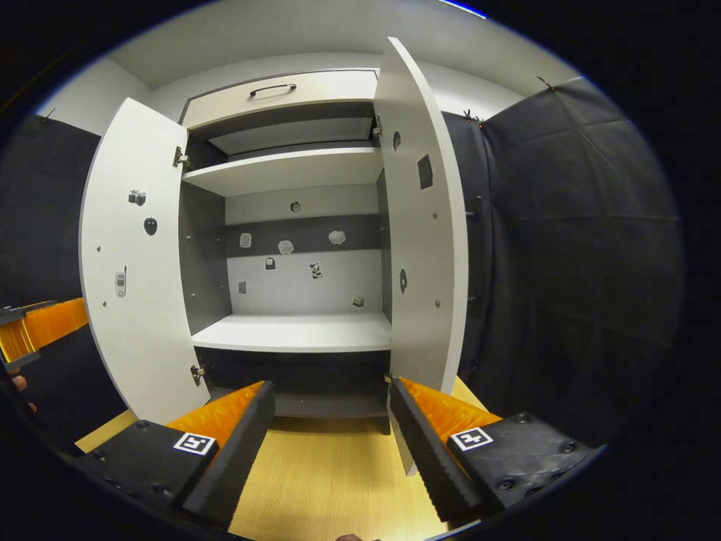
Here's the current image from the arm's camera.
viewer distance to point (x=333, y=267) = 707 mm.
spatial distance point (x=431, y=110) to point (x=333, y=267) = 576 mm.
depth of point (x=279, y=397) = 501 mm.
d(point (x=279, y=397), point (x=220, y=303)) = 349 mm.
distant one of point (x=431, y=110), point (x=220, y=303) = Point (x=220, y=303).
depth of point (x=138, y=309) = 284 mm.
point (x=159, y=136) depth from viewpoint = 300 mm.
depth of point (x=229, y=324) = 571 mm.
